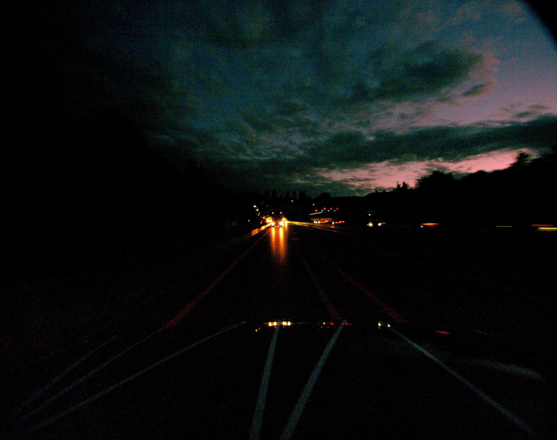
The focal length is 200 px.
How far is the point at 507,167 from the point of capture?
38913mm

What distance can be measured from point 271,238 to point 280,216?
29359 millimetres

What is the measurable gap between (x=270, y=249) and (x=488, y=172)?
64.2 meters

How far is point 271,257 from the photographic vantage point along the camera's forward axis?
8.85 metres

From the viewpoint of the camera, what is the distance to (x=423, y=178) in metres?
67.9

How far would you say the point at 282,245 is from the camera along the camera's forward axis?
1265 cm

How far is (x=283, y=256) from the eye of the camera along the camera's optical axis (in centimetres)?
885

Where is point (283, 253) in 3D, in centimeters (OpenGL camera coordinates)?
(20, -155, -980)

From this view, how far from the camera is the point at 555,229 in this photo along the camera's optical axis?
2023 centimetres

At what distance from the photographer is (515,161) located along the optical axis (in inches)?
1483

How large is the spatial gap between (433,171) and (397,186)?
13.0m

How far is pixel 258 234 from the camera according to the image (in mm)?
22957

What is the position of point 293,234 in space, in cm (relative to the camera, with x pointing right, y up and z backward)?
(142, -131, -2075)

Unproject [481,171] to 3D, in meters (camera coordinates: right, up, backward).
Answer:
(49.18, 12.30, -47.74)

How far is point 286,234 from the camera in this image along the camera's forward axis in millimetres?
21788
